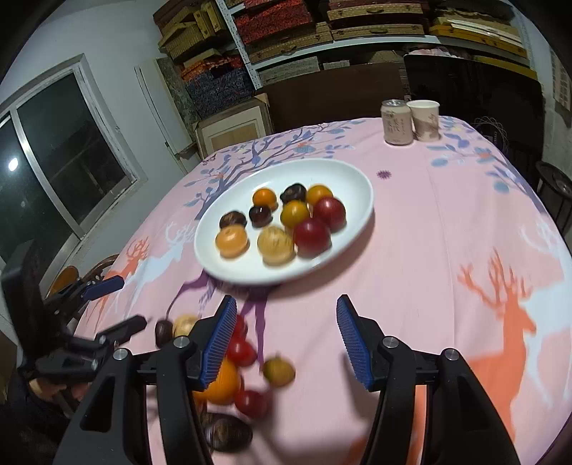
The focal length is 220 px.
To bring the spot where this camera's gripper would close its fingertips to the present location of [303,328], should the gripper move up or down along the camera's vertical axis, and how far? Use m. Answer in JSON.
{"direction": "down", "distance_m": 0.044}

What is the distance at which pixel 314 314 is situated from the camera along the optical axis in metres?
0.206

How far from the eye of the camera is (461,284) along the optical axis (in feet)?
0.529

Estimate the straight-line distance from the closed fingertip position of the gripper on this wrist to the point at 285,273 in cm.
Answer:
7.6

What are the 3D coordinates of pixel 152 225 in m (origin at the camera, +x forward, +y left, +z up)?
(0.465, 0.330, 0.044)

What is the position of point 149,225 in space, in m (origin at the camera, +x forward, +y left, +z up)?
(0.473, 0.347, 0.045)

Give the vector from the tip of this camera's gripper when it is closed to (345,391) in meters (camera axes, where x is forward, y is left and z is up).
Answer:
(0.014, -0.045, -0.082)

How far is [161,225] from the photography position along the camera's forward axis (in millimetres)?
448

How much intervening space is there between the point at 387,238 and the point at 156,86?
179.4cm

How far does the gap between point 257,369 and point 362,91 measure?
135.3cm

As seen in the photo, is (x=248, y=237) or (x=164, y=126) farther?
(x=164, y=126)

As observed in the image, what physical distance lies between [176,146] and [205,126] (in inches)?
10.36

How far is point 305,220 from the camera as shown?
234mm

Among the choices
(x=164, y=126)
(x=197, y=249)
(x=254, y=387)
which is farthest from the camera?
(x=164, y=126)

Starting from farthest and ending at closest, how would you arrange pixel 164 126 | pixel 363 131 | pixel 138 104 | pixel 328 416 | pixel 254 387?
pixel 164 126 → pixel 138 104 → pixel 363 131 → pixel 254 387 → pixel 328 416

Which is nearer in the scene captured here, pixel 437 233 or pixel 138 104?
pixel 437 233

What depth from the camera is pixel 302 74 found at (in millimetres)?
1055

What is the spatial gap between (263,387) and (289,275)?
0.357ft

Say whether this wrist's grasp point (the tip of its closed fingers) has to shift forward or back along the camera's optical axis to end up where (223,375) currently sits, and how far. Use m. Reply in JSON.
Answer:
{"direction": "forward", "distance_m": 0.025}

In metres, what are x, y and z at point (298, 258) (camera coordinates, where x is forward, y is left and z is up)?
(0.251, -0.012, -0.017)

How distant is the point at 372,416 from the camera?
120mm

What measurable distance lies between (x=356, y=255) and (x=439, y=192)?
168 millimetres

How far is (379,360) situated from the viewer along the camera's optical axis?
0.224ft

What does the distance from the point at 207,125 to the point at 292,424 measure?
174.1cm

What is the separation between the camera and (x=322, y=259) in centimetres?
20.1

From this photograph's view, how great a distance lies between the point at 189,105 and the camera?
1406 millimetres

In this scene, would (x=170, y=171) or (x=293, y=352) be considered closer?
(x=293, y=352)
